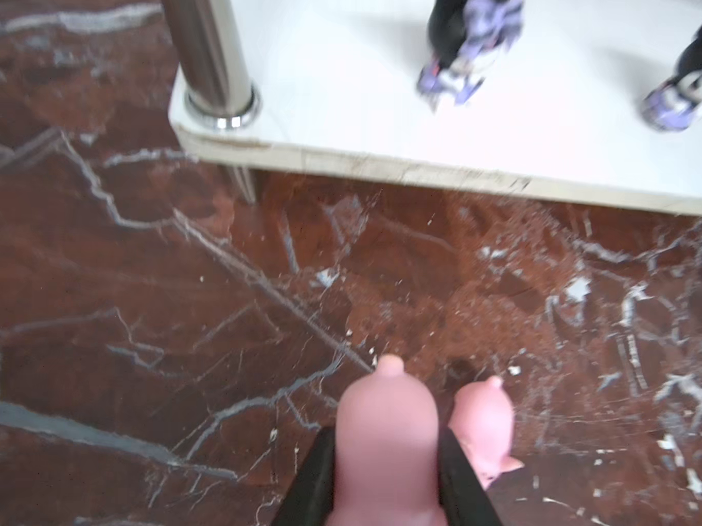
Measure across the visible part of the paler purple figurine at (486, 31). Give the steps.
Real span ≈ 4.0 cm
Opposite edges: (428, 21), (518, 37)
Apparent span = √((518 − 428)² + (37 − 21)²) = 91 px
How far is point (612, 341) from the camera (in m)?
0.233
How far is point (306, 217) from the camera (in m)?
0.213
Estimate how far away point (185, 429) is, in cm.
16.0
